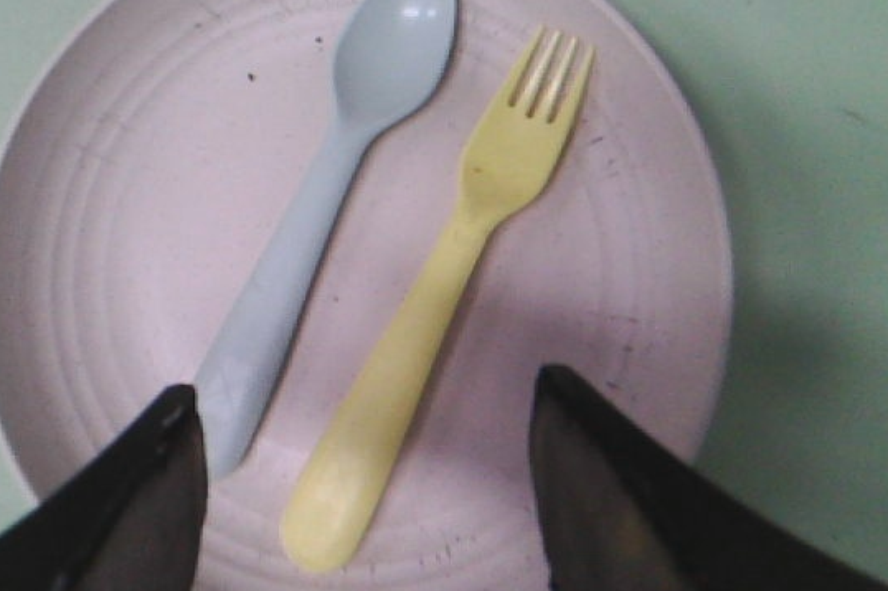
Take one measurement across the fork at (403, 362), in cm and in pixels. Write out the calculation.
True size ≈ 15.8 cm
Edge pixels: (298, 563), (574, 37)
Size in the image = √((574 - 298)² + (563 - 37)²) = 594 px
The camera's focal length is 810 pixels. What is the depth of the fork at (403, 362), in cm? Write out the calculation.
Depth = focal length · true size / size in the image = 810 · 15.8 / 594 = 21.5 cm
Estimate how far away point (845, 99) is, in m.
0.229
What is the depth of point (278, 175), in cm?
23.7
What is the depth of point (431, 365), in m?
0.219
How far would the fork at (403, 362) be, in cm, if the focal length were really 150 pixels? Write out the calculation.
Depth = focal length · true size / size in the image = 150 · 15.8 / 594 = 4.0 cm
